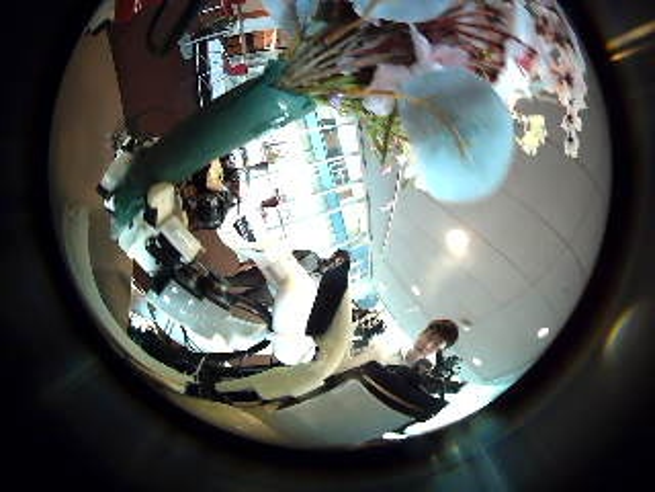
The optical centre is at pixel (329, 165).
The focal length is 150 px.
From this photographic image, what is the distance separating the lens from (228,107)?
7.7cm

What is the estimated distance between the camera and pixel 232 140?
0.09 metres

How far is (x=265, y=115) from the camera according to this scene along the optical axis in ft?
0.28

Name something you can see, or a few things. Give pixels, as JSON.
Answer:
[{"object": "bouquet", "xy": [441, 93]}]

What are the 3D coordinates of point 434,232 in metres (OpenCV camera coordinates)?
(1.493, 0.939, 1.828)

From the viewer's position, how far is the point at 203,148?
7.9 cm

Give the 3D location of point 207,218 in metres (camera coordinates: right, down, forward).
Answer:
(-0.133, 0.056, 0.136)

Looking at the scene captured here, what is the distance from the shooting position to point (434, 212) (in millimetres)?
1794

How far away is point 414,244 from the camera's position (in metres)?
2.30

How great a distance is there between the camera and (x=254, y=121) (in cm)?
8.6

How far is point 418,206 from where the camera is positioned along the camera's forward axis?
208.9 cm

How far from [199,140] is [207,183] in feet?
0.32
